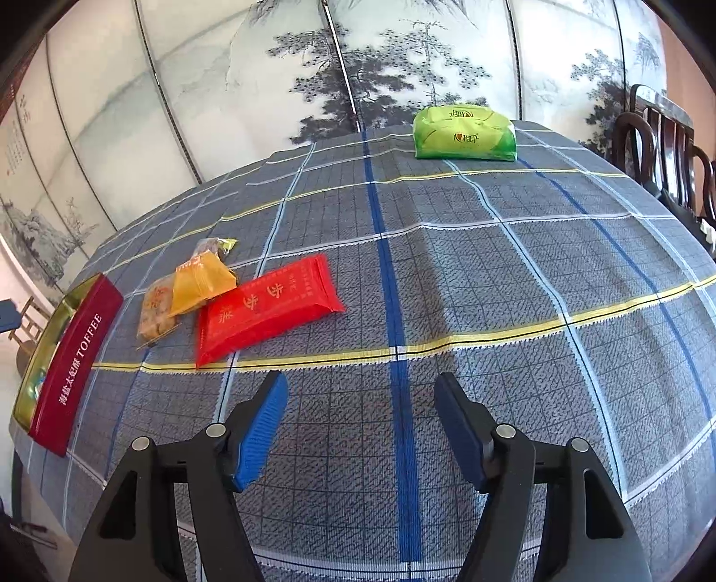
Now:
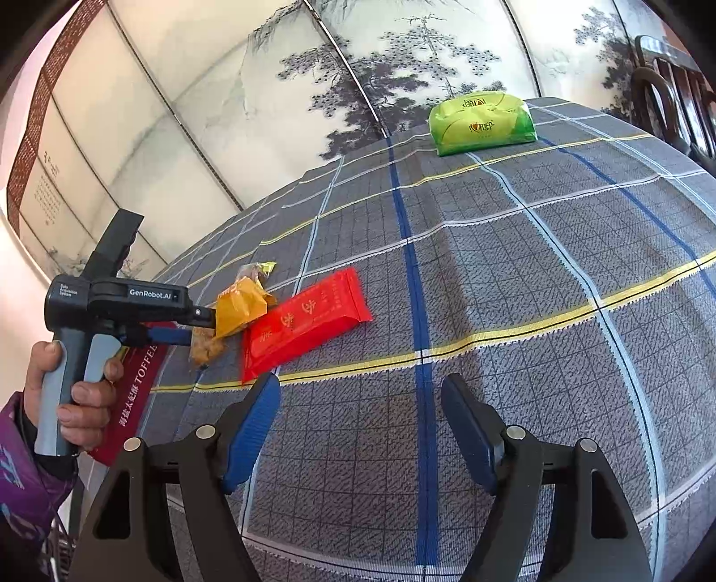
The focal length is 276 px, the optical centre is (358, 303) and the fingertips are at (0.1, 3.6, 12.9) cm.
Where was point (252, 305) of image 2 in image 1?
[217, 282]
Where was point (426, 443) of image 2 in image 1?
[403, 440]
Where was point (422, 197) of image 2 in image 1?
[398, 195]
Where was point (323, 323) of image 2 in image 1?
[292, 309]
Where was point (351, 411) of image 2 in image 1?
[321, 404]
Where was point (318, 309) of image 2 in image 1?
[286, 294]
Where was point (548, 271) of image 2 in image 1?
[521, 284]
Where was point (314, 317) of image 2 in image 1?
[281, 302]
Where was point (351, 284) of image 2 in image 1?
[321, 272]
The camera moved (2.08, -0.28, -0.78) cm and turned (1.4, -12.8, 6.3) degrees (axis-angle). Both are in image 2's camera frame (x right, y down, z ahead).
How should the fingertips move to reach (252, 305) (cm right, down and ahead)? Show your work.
In image 1: (217, 282)
Lens distortion: too large to triangulate
Depth ~ 21.2 cm
Right of the camera ~ -8.6 cm
Down from the camera ~ 0.2 cm
From the fingertips = (right, down, depth) - fingertips = (-8.6, 0.2, 21.2) - (0.1, 3.6, 12.9) = (-8.7, -3.4, 8.3) cm
If I closed now, would that point be between the fingertips? no
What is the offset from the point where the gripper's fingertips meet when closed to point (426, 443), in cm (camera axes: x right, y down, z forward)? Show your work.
In image 1: (403, 440)
Lens distortion: large, but it mostly cancels out here
Corrected for the turn = (403, 440) rotated by (-1.4, 12.8, -6.3) degrees = (488, 449)
Disparity in x = 488 - 426 = 62 px
Pixels from centre = 488 - 358 = 130 px
Depth = (focal length * move right - pixels from centre * move ahead) / disparity = (276 * 2.08 - 130 * (-0.78)) / 62 = (574.08 - (-101.4)) / 62 = 675.48 / 62 = 10.9 cm
Right of the camera ~ 3.0 cm
Down from the camera ~ 6.2 cm
From the fingertips = (right, down, depth) - fingertips = (3.0, 6.2, 10.9) - (0.1, 3.6, 12.9) = (2.9, 2.6, -2.0) cm
If I closed now, would that point be between the fingertips? no
